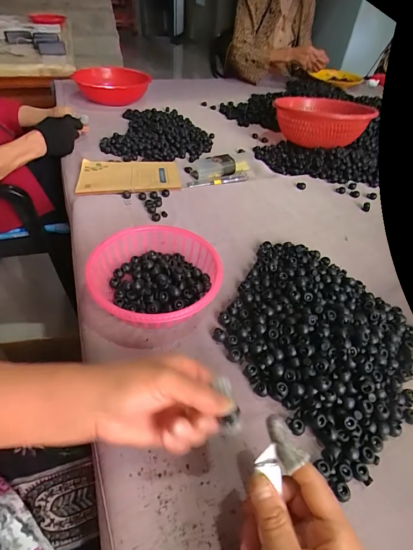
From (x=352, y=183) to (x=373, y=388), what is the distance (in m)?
0.54

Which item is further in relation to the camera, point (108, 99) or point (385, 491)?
point (108, 99)

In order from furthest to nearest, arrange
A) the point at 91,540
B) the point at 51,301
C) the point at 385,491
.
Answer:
the point at 51,301, the point at 91,540, the point at 385,491

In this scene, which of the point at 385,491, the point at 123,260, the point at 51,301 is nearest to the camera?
the point at 385,491

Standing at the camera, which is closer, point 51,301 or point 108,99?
point 108,99

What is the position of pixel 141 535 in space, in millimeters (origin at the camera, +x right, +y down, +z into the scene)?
(-53, 212, 256)

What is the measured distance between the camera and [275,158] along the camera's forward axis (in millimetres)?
836

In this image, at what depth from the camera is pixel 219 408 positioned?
24.0 cm

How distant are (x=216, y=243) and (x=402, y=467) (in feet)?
1.23

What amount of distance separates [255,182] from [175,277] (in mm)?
386

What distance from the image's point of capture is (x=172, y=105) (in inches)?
42.77

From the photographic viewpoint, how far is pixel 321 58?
1345 millimetres

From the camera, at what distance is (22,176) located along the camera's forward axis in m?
0.76

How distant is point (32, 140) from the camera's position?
0.69 metres

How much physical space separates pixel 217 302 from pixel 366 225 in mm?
378

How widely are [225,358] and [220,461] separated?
0.11 metres

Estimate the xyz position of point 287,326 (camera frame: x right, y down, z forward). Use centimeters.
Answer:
(9.9, 6.4, 38.8)

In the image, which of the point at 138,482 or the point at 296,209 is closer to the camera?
the point at 138,482

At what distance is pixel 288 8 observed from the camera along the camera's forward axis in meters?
1.38

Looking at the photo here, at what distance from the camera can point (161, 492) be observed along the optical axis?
0.28m

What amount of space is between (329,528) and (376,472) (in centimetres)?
12.5

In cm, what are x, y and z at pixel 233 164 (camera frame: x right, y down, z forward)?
(6.3, -26.2, 74.2)

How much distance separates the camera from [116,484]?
0.911 feet
